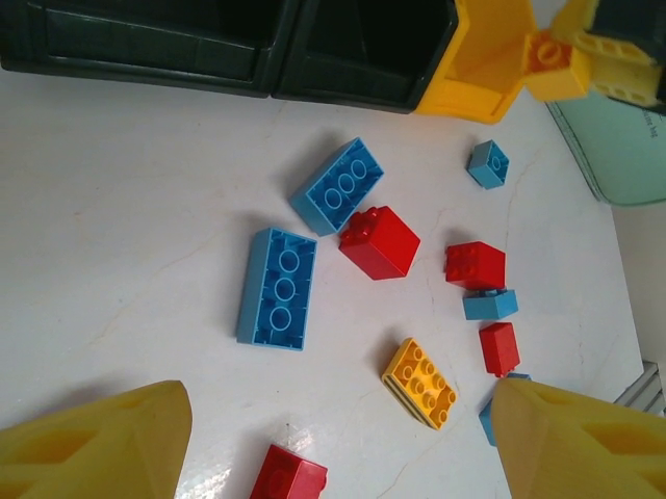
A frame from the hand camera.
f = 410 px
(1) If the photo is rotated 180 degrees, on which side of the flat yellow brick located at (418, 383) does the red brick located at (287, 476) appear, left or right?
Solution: Right
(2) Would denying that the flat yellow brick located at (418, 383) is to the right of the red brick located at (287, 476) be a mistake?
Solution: Yes
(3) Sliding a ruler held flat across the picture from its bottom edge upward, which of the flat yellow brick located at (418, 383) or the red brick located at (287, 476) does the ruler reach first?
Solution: The red brick
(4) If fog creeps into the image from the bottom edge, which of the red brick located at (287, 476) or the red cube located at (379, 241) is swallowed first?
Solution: The red brick
